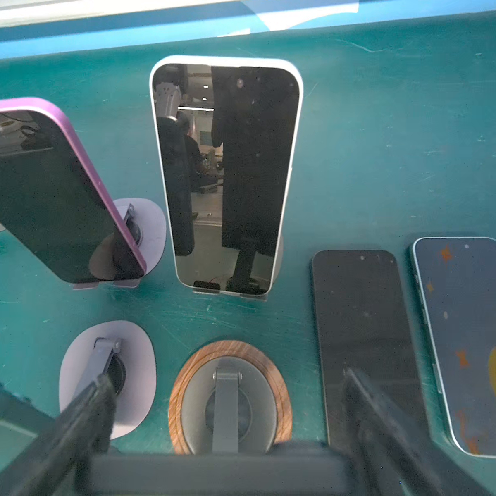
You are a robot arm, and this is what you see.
Stretching a string straight from the camera to each, which of the light-edged phone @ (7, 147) or the wooden disc needs more string? Answer: the wooden disc
Moving a pointer leftward across the image, is the light-edged phone reached after the wooden disc? Answer: yes
Which way does the light-edged phone travel if it's shoved outward, away from the photo's middle, right or left? Answer: left
If the photo were rotated 90 degrees clockwise, which would be further left: the wooden disc or the light-edged phone? Answer: the wooden disc
Which of the wooden disc or the light-edged phone could the wrist camera touch with a shorter straight move? Answer: the light-edged phone
